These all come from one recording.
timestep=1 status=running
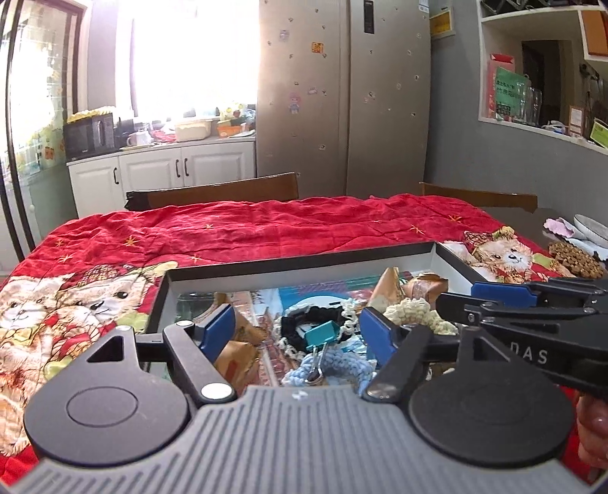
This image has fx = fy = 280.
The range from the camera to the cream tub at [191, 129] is 159.4cm.
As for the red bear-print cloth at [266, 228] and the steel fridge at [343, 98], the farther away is the steel fridge.
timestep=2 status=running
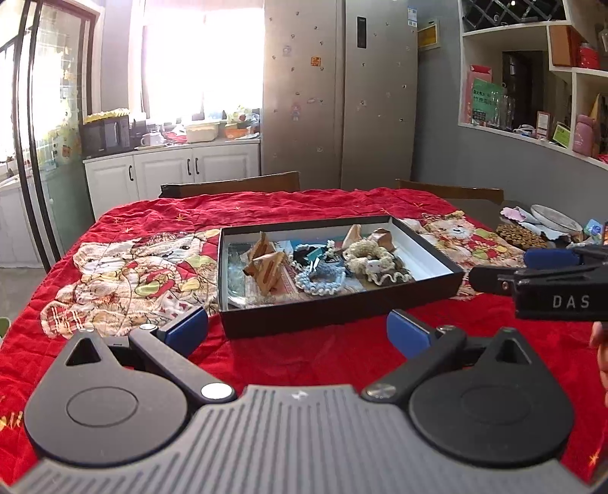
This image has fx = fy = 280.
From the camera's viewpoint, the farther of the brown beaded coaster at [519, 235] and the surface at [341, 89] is the surface at [341, 89].
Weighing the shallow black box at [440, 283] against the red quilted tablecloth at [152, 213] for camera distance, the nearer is the shallow black box.
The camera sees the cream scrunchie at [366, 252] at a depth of 41.1cm.
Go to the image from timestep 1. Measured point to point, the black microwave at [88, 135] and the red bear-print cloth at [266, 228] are 180.7cm apart.
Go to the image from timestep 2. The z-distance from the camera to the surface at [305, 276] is 37.3cm.
